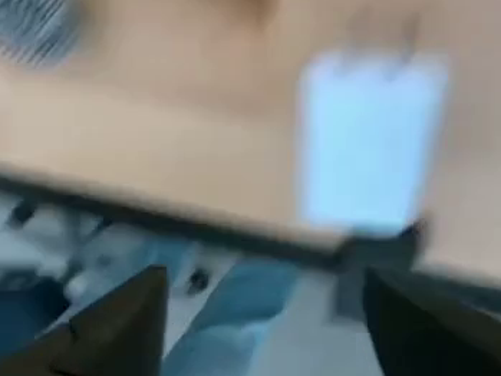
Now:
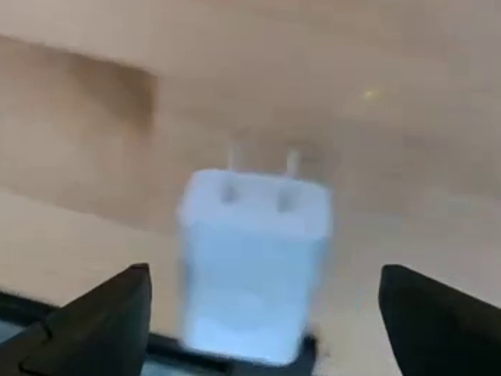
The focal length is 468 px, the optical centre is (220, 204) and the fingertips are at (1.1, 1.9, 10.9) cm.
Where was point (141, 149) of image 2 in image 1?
[261, 47]
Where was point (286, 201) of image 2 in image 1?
[396, 74]
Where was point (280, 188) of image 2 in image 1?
[391, 63]
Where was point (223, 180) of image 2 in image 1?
[340, 59]
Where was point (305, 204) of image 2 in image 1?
[414, 76]
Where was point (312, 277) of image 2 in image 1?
[422, 150]
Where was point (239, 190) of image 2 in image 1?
[354, 67]
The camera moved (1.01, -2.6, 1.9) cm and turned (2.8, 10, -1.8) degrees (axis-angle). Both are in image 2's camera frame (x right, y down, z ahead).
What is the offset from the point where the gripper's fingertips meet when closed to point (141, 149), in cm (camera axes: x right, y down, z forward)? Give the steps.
Same point in image 1: (261, 47)
Lens distortion: small
With the camera's turn undone = (261, 47) rotated by (-2.8, -10, 1.8) degrees = (184, 72)
Disparity in y = 72 - 149 = -77 px
Pixels from centre = 72 - 204 = -132 px
Depth = (focal length * move down - pixels from centre * move ahead) / disparity = (468 * (-2.6) - (-132) * 1.9) / (-77) = (-1216.8 - (-250.8)) / (-77) = -966 / (-77) = 12.5 cm
Right of the camera = (x - centre x) * depth / focal length = (141 - 220) * 12.5 / 468 = -2.1 cm
Down from the camera = (y - centre y) * depth / focal length = (149 - 204) * 12.5 / 468 = -1.5 cm
Offset = (right, down, depth) - fingertips = (-2.1, -1.5, 12.5) - (1.1, 1.9, 10.9) = (-3.2, -3.4, 1.6) cm
If I closed now, would that point be between the fingertips? no
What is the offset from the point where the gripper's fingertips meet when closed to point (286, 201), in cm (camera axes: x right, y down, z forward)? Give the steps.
Same point in image 1: (396, 74)
Lens distortion: small
With the camera's turn undone = (396, 74) rotated by (-2.8, -10, 1.8) degrees = (310, 108)
Disparity in y = 108 - 201 = -93 px
Pixels from centre = 108 - 204 = -96 px
Depth = (focal length * move down - pixels from centre * move ahead) / disparity = (468 * (-2.6) - (-96) * 1.9) / (-93) = (-1216.8 - (-182.4)) / (-93) = -1034.4 / (-93) = 11.1 cm
Right of the camera = (x - centre x) * depth / focal length = (286 - 220) * 11.1 / 468 = 1.6 cm
Down from the camera = (y - centre y) * depth / focal length = (201 - 204) * 11.1 / 468 = -0.1 cm
Offset = (right, down, depth) - fingertips = (1.6, -0.1, 11.1) - (1.1, 1.9, 10.9) = (0.5, -2.0, 0.2) cm
If I closed now, would that point be between the fingertips? maybe
